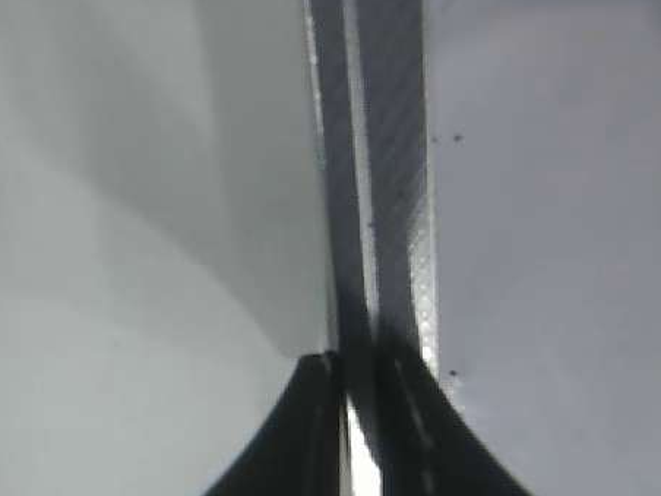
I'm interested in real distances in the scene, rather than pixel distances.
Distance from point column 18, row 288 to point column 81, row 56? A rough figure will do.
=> 4 centimetres
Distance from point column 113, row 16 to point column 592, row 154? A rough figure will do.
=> 8 centimetres
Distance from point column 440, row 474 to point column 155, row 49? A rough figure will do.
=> 7 centimetres
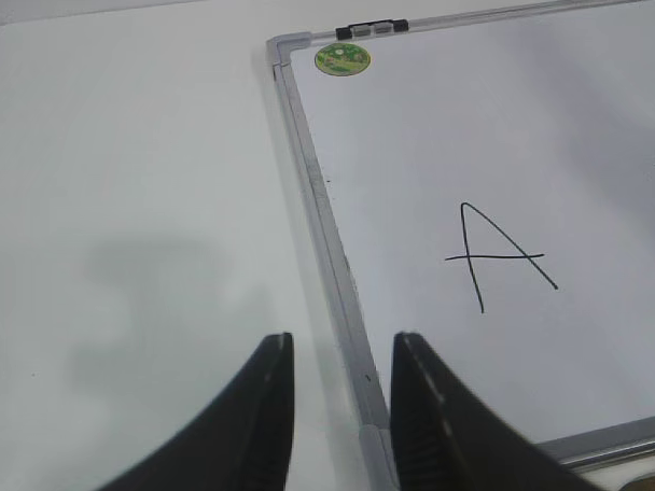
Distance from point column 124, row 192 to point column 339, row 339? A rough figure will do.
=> 22 centimetres
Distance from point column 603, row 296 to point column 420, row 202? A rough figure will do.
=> 15 centimetres
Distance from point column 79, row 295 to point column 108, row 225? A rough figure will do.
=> 6 centimetres
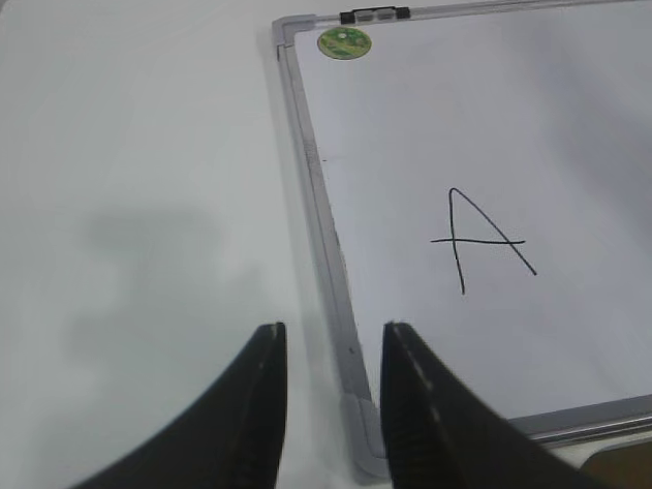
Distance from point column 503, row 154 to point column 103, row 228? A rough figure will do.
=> 34 centimetres
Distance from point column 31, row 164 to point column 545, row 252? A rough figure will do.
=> 43 centimetres
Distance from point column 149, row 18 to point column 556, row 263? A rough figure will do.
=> 49 centimetres
